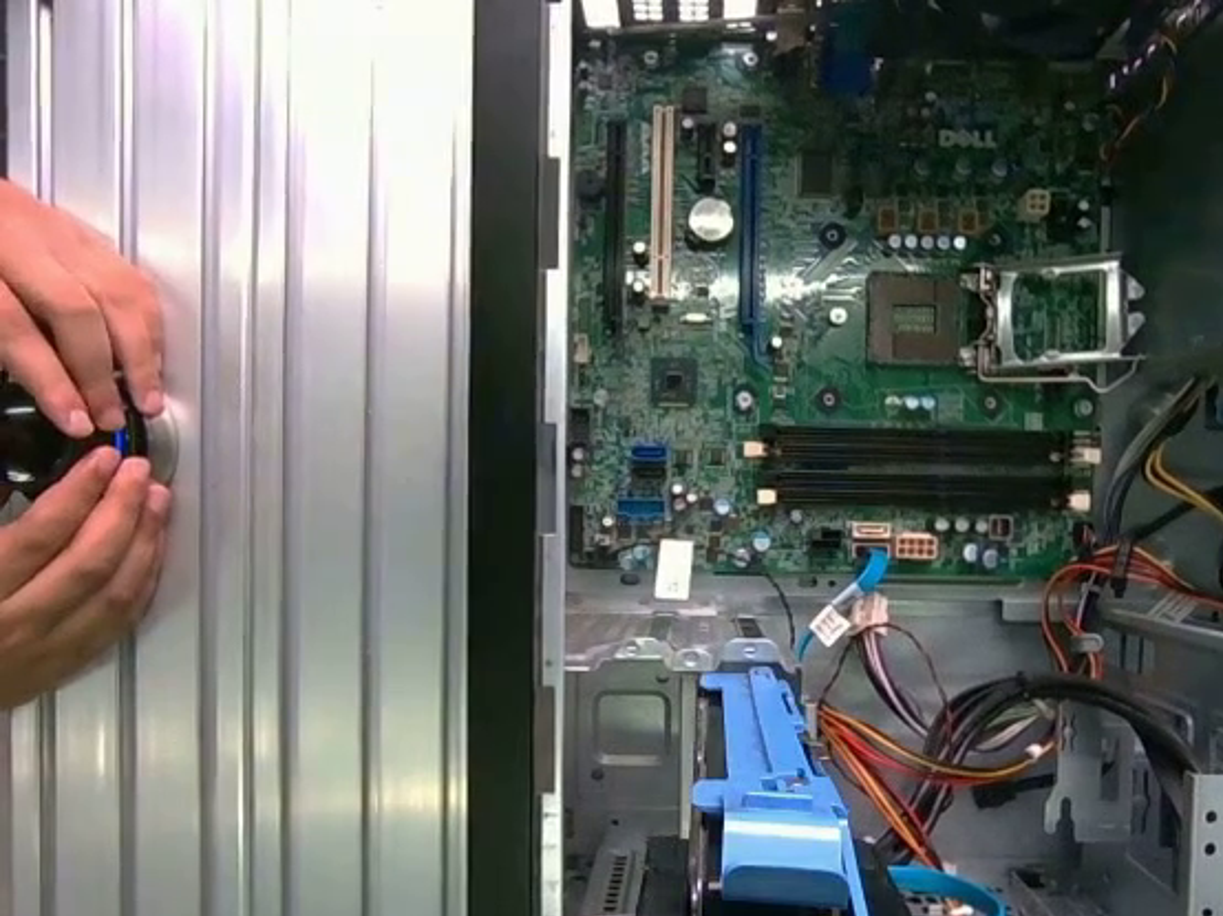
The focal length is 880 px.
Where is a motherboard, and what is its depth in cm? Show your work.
Location: (791, 219)
Edge pixels: (826, 573), (845, 59)
Span in the image = sqrt((845 - 826)^2 + (573 - 59)^2) = 514 px
True span: about 22.7 cm
Distance = focal length * true span / span in the image = 880 * 22.7 / 514 = 38.9 cm
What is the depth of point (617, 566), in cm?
39.9
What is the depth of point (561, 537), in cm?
25.1
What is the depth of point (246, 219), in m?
0.411
